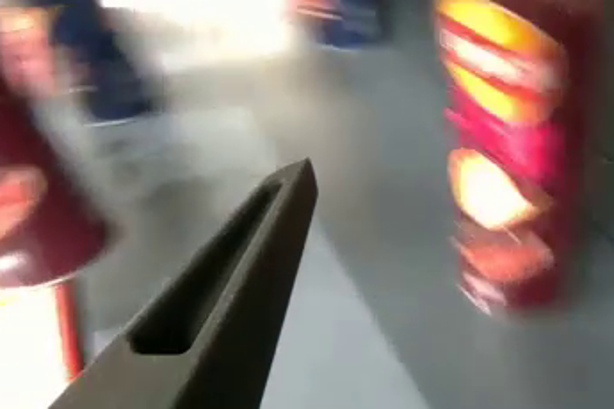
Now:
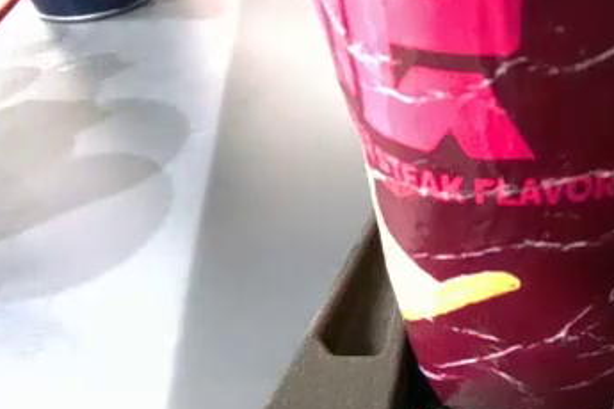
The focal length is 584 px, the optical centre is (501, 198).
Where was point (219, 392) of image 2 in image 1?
[385, 295]
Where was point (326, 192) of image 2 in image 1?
[380, 197]
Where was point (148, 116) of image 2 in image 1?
[234, 176]
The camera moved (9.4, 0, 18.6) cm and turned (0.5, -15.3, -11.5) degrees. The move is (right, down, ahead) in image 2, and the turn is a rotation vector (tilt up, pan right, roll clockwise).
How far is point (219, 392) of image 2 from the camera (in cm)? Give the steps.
Same point in image 1: (385, 295)
Lens distortion: small
Without the rotation = (385, 295) rotated by (-0.5, 15.3, 11.5) degrees = (524, 289)
Shift in x = 524 - 219 = 305 px
Pixels from centre = 524 - 501 = 23 px
Depth = (focal length * move right - pixels from centre * move ahead) / shift = (584 * 9.4 - 23 * 18.6) / 305 = (5489.6 - 427.8) / 305 = 5061.8 / 305 = 16.6 cm
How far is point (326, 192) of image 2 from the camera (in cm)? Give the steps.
Same point in image 1: (380, 197)
Lens distortion: small
Without the rotation = (380, 197) rotated by (-0.5, 15.3, 11.5) degrees = (539, 194)
Shift in x = 539 - 326 = 213 px
Pixels from centre = 539 - 501 = 38 px
Depth = (focal length * move right - pixels from centre * move ahead) / shift = (584 * 9.4 - 38 * 18.6) / 213 = (5489.6 - 706.8) / 213 = 4782.8 / 213 = 22.5 cm
